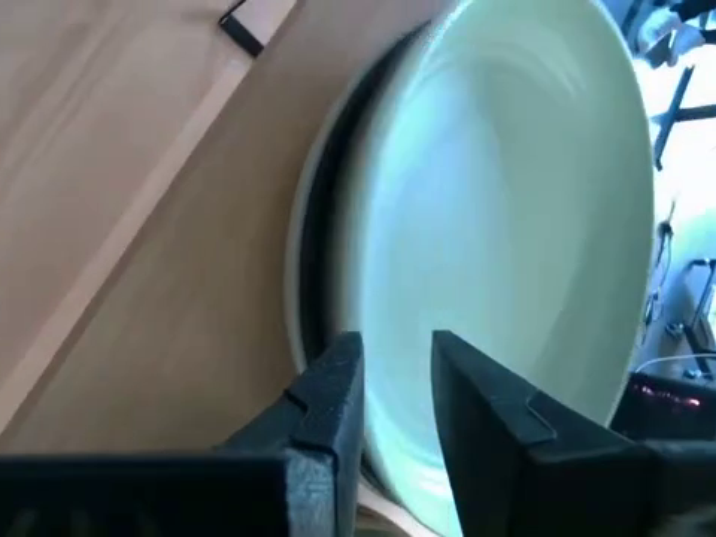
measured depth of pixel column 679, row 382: 247.0 cm
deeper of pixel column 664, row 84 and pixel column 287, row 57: pixel column 664, row 84
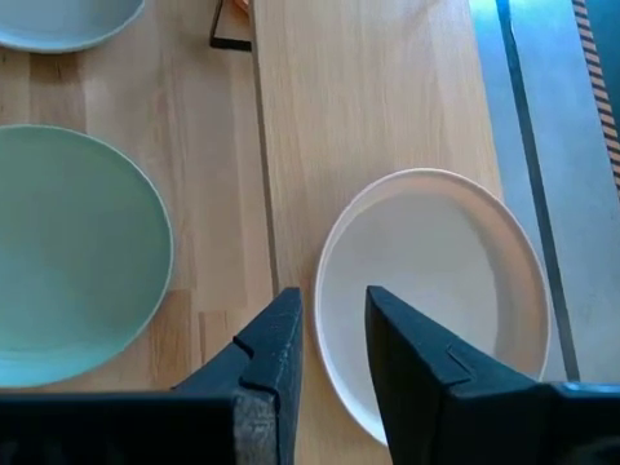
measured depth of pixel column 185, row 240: 38.2 cm
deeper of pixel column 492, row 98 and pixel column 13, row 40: pixel column 492, row 98
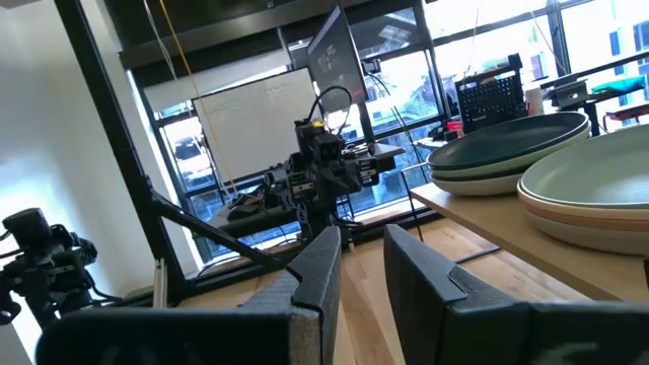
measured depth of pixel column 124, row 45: 270.0 cm
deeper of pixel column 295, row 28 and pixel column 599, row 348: pixel column 295, row 28
